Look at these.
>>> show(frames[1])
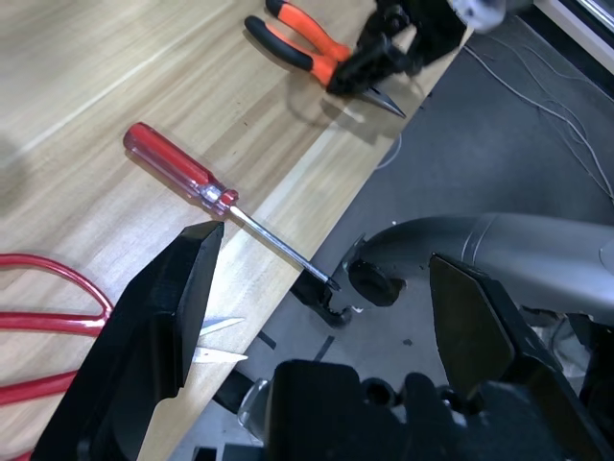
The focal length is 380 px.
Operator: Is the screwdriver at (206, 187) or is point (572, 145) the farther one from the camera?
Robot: point (572, 145)
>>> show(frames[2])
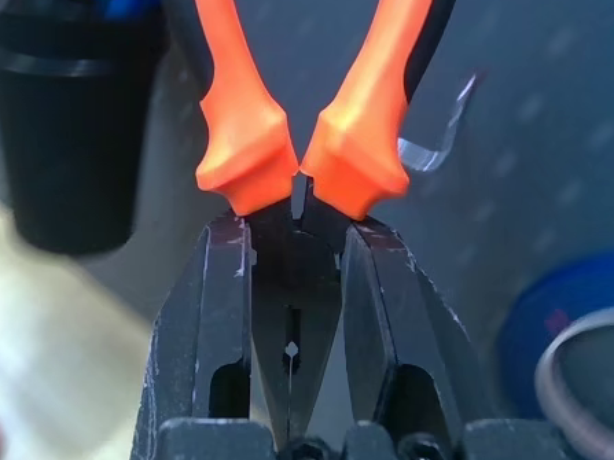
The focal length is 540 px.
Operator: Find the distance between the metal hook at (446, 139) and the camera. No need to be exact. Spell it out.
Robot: two hundred twenty-two millimetres
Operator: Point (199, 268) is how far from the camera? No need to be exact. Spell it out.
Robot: ninety-six millimetres
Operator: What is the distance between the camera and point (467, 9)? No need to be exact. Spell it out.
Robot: one hundred ninety-four millimetres
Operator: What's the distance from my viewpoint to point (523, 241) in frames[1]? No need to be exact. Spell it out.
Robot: three hundred seventy millimetres
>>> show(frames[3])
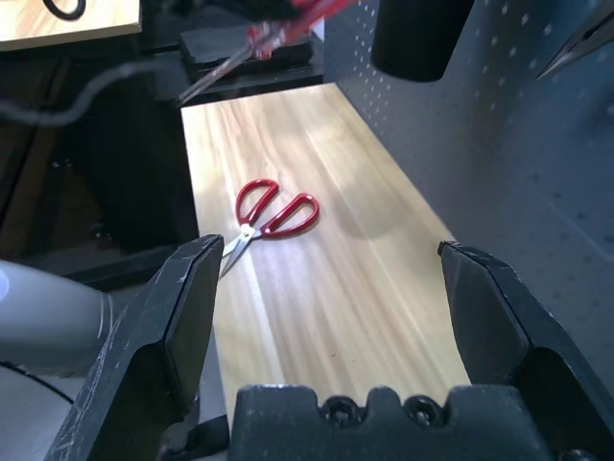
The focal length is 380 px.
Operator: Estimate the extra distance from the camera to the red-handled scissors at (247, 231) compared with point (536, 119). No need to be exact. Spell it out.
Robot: one hundred fifty-nine millimetres
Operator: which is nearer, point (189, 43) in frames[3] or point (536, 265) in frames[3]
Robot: point (536, 265) in frames[3]
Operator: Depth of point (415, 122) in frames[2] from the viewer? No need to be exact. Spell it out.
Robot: two hundred twenty-six millimetres
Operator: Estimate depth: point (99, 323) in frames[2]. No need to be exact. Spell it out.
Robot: four hundred eighty millimetres
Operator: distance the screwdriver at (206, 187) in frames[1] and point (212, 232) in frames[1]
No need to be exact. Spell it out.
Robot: one hundred sixty-two millimetres
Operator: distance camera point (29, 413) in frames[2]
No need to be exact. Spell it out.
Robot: four hundred three millimetres
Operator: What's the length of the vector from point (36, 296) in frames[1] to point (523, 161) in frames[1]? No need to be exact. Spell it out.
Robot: one thousand three hundred ninety millimetres
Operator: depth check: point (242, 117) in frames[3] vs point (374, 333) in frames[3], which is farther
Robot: point (242, 117) in frames[3]
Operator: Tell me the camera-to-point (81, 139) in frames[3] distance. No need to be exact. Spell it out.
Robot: eight hundred seventy-three millimetres
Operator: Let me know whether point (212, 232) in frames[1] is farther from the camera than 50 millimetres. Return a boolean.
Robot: true
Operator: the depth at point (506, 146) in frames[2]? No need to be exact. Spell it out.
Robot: two hundred eleven millimetres
